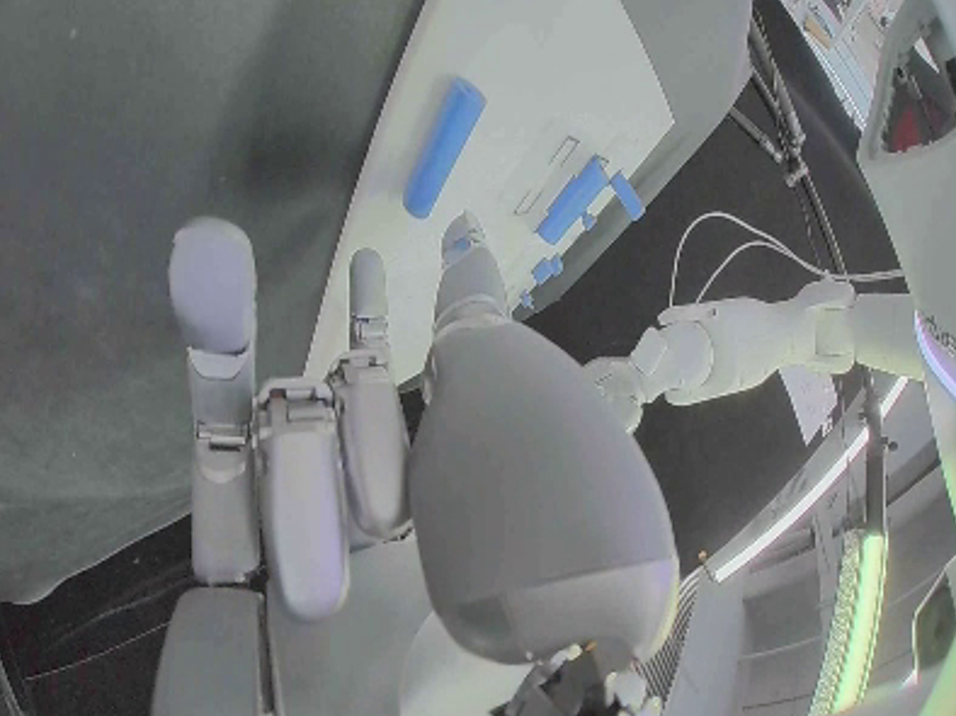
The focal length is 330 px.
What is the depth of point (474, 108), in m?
0.104
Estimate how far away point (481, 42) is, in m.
0.099
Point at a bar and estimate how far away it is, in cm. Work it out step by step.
Position in the image: (447, 149)
Endpoints: (408, 213), (472, 85)
Apparent size = √((472 - 408)² + (213 - 85)²) = 143 px
Real size ≈ 4.9 cm
Distance = focal length · real size / apparent size = 330 · 4.9 / 143 = 11.3 cm
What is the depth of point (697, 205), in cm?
61.0
